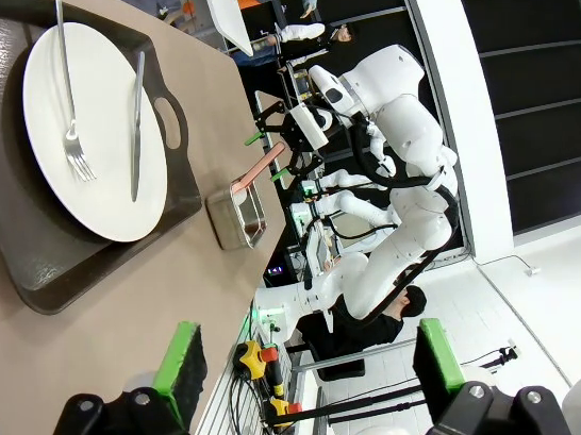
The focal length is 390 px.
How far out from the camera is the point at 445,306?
396.8cm

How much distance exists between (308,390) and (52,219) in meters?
1.26

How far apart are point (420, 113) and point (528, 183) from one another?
4.67 m

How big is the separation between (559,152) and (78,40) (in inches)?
212.02

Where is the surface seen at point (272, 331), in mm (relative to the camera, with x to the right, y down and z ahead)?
(-58, 363, 1199)

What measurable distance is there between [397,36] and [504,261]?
3.06m

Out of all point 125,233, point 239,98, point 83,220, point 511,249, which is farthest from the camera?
point 511,249

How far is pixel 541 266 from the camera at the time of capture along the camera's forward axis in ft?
12.57

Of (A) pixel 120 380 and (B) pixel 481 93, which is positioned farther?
(B) pixel 481 93

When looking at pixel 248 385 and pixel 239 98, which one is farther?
pixel 239 98

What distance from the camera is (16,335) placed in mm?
229

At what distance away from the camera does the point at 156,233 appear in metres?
0.45

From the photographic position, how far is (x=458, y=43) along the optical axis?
400.1 centimetres

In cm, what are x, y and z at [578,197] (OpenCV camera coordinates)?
(394.6, -29.2, 428.3)

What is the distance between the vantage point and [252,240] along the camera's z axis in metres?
0.74

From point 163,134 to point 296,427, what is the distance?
3.263 feet

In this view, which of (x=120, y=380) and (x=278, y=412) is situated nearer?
(x=120, y=380)

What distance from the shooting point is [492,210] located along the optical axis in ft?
14.81

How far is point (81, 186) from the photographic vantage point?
0.34 metres

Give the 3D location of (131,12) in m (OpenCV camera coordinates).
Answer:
(-0.264, -0.337, 0.539)

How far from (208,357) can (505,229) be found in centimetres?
497.4

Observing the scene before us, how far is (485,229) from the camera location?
4580mm

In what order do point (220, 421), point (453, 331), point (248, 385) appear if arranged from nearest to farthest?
1. point (220, 421)
2. point (248, 385)
3. point (453, 331)
